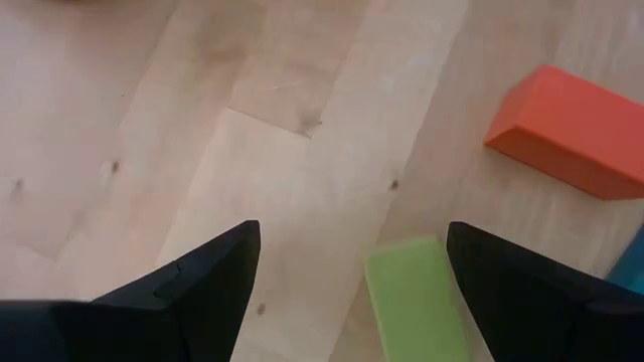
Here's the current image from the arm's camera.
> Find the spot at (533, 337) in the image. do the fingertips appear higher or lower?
In the image, the fingertips appear higher than the spot at (533, 337).
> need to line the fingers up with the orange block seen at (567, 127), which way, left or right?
Right.
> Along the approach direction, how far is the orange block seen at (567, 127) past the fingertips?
About 0.027 meters, forward only.
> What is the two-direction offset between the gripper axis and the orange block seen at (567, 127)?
Move the gripper 0.082 meters right and 0.034 meters up.
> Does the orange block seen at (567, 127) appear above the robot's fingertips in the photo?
Yes.
